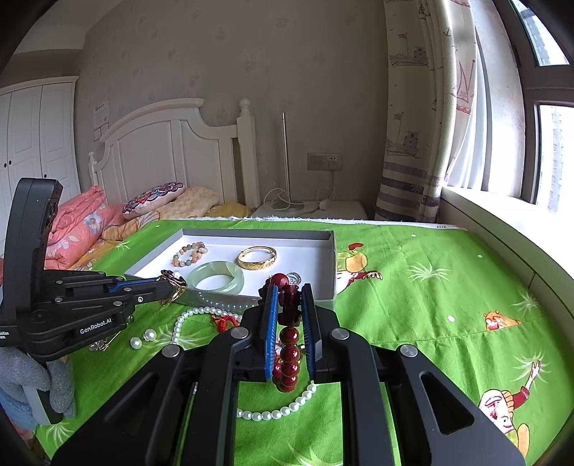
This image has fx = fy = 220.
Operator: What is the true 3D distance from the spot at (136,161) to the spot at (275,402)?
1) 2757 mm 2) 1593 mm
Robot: 2)
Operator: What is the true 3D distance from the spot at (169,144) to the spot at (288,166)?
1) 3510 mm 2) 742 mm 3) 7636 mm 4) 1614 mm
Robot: 2)
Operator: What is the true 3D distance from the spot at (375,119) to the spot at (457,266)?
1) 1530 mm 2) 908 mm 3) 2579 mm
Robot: 2)
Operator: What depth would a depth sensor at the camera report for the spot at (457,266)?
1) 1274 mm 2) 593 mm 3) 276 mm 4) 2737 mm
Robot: 3)
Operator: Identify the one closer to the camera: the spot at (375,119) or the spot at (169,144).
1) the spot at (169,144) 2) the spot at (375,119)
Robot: 2)
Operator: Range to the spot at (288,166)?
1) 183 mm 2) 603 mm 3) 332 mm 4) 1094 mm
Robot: 4)
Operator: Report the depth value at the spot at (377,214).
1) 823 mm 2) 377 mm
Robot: 1)
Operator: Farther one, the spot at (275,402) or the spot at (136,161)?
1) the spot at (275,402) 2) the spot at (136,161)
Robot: 2)
